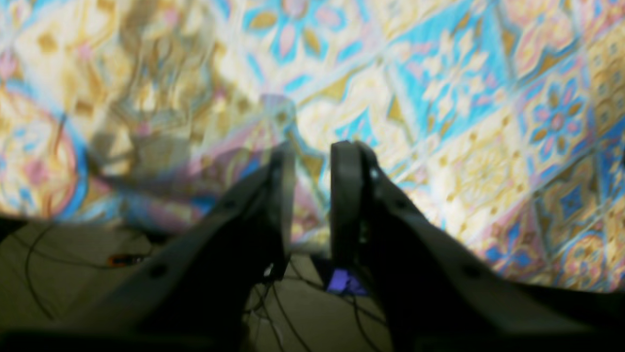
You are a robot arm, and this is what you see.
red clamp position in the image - not in view
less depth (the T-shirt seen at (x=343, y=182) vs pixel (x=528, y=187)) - no T-shirt in this image
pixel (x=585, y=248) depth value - 0.297 meters
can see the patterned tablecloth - true
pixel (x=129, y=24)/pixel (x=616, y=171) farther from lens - pixel (x=616, y=171)
